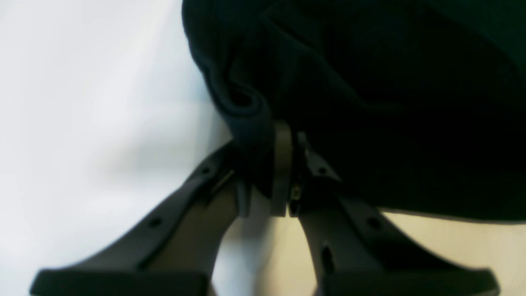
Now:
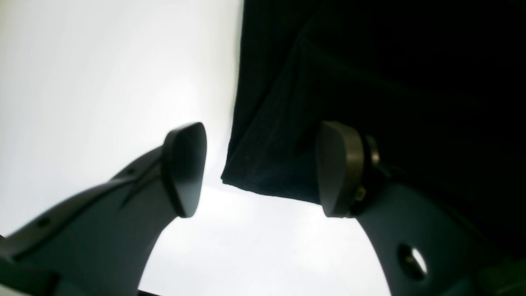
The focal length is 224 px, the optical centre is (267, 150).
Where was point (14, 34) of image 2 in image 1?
out of view
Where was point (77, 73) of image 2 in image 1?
out of view
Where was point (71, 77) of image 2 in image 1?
out of view
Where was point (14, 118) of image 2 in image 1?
out of view
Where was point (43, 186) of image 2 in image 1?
out of view
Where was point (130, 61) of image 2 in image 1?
out of view
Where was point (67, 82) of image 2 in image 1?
out of view
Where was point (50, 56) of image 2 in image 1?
out of view
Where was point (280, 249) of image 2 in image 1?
out of view
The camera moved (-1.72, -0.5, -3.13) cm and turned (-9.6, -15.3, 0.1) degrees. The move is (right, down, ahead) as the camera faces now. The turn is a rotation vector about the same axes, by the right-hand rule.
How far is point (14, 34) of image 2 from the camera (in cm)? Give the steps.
Match in image 1: out of view, so can't triangulate
Depth ≈ 22.7 cm
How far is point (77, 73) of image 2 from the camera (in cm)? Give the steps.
Match in image 1: out of view, so can't triangulate
Depth ≈ 19.6 cm
